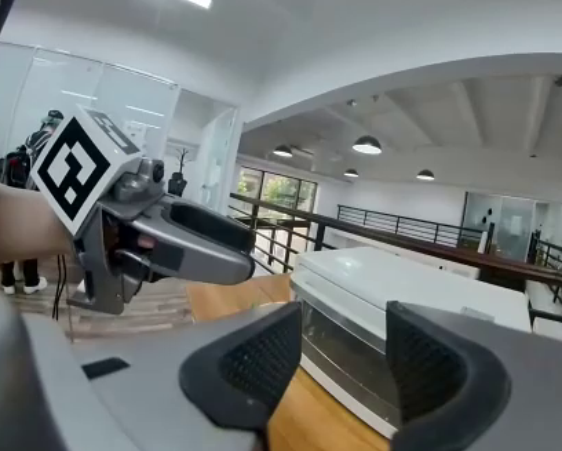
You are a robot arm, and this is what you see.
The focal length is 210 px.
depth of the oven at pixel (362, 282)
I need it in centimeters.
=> 32.0cm
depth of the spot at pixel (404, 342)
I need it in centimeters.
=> 6.6cm
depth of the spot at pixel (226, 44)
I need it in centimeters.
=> 240.4cm
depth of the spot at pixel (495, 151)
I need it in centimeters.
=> 299.4cm
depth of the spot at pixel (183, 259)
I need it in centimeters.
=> 15.8cm
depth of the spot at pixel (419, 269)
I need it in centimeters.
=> 38.6cm
